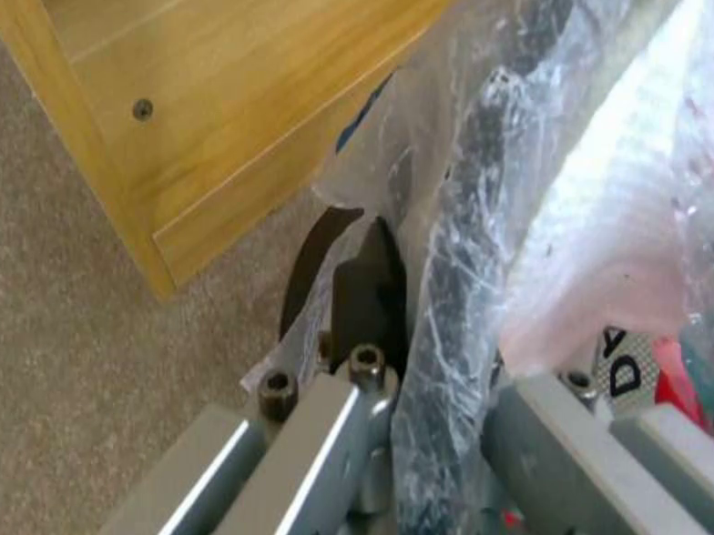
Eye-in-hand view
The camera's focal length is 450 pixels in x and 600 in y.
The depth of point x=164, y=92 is 31.9 centimeters.
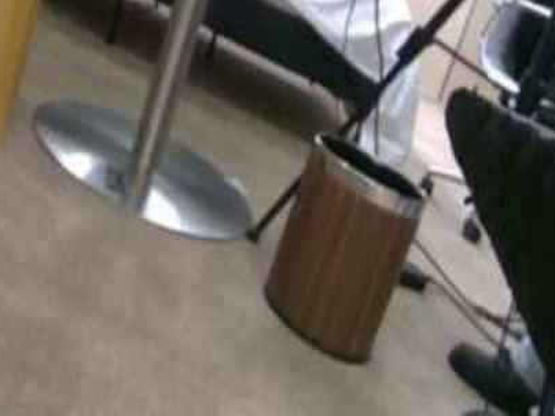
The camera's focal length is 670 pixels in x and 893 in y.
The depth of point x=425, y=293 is 183.1 centimeters.
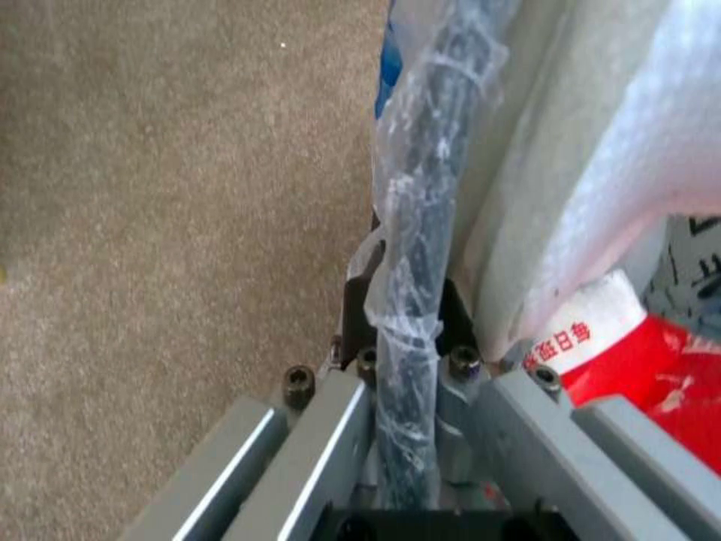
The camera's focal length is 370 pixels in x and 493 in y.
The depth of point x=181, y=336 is 30.4 centimeters.
